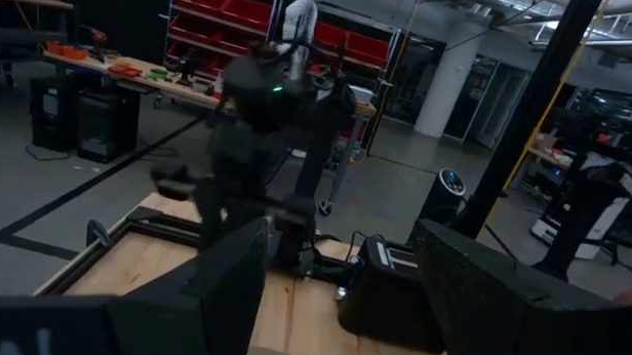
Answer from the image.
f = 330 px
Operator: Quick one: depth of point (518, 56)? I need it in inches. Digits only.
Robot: 217.4
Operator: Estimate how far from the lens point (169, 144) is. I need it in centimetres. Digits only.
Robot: 361.0
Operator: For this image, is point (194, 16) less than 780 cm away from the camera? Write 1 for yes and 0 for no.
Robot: 1
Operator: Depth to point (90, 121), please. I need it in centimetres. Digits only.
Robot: 274.4
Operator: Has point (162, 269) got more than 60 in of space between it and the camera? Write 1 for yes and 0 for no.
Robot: 0
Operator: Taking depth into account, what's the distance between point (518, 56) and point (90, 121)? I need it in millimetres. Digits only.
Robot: 6159
